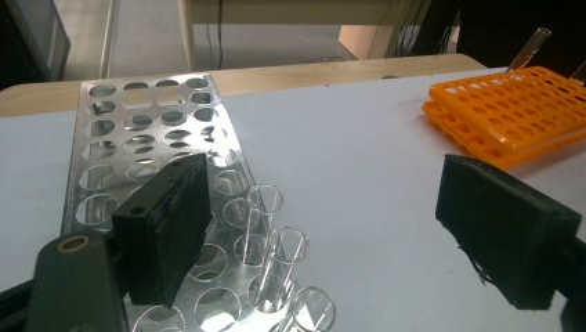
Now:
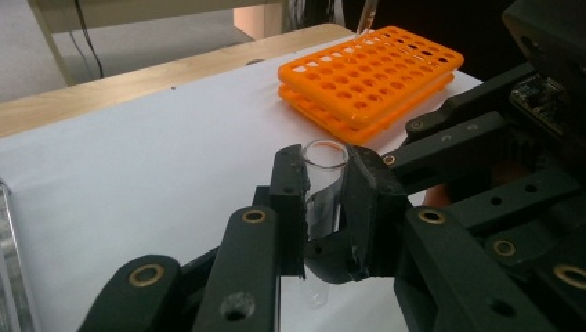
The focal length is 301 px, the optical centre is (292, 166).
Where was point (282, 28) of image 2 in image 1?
[387, 51]
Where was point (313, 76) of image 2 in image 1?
[464, 99]
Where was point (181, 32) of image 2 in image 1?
[290, 39]
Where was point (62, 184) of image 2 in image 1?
[249, 142]
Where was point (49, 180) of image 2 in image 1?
[239, 136]
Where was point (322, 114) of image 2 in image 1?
[466, 134]
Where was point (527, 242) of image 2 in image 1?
on the gripper
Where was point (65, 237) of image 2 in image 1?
[255, 181]
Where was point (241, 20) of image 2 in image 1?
[346, 36]
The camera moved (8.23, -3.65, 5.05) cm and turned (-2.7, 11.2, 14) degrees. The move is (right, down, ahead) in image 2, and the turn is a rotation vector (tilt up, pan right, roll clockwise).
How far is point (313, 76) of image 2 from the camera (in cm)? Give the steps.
In image 1: (464, 99)
Lens distortion: small
With the camera's turn undone = (464, 99) rotated by (2.7, -11.2, -14) degrees = (374, 60)
Parallax in x = 374 − 313 = 61 px
Pixels from centre = 374 − 292 = 82 px
Depth = (focal length × move right − pixels from centre × move ahead) ÷ parallax = (301 × 8.23 − 82 × 5.05) ÷ 61 = (2477.23 − 414.1) ÷ 61 = 2063.13 ÷ 61 = 33.8 cm
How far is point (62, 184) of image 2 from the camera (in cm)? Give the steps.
In image 1: (249, 142)
Lens distortion: small
With the camera's turn undone = (249, 142) rotated by (2.7, -11.2, -14) degrees = (180, 145)
Parallax in x = 180 − 62 = 118 px
Pixels from centre = 180 − 292 = -112 px
Depth = (focal length × move right − pixels from centre × move ahead) ÷ parallax = (301 × 8.23 − (-112) × 5.05) ÷ 118 = (2477.23 − (-565.6)) ÷ 118 = 3042.83 ÷ 118 = 25.8 cm
